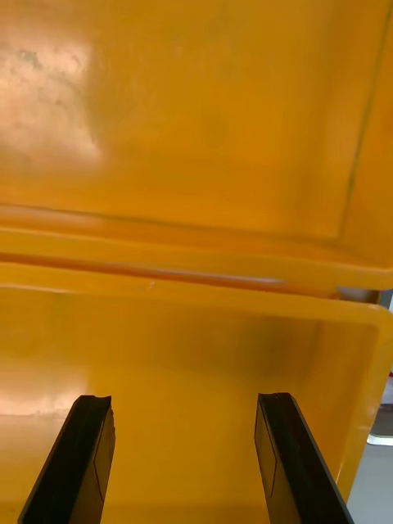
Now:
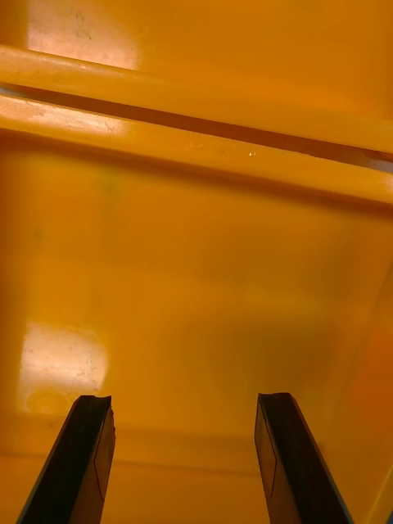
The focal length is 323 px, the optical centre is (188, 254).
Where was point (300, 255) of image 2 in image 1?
[234, 340]
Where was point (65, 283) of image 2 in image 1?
[23, 378]
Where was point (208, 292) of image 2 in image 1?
[154, 377]
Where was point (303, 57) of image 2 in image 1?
[219, 182]
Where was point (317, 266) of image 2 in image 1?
[249, 348]
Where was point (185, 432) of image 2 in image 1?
[143, 503]
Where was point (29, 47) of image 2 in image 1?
out of view
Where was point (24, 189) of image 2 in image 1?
out of view
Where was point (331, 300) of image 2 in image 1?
[265, 376]
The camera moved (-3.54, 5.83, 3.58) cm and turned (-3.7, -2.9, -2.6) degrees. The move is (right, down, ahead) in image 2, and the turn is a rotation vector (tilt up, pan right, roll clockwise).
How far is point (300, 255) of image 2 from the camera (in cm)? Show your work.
Match in image 1: (234, 340)
Lens distortion: small
Corrected for the turn = (234, 340) rotated by (3.7, 2.9, 2.6) degrees = (247, 321)
Disparity in y = 321 - 255 = 66 px
Pixels from centre = 321 - 254 = 67 px
Depth = (focal length · move down - pixels from centre · move ahead) / disparity = (323 · 5.83 - 67 · 3.58) / 66 = (1883.09 - 239.86) / 66 = 1643.23 / 66 = 24.9 cm
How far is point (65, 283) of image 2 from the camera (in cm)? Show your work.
Match in image 1: (23, 378)
Lens distortion: small
Corrected for the turn = (23, 378) rotated by (3.7, 2.9, 2.6) degrees = (42, 345)
Disparity in y = 345 - 283 = 62 px
Pixels from centre = 345 - 254 = 91 px
Depth = (focal length · move down - pixels from centre · move ahead) / disparity = (323 · 5.83 - 91 · 3.58) / 62 = (1883.09 - 325.78) / 62 = 1557.31 / 62 = 25.1 cm
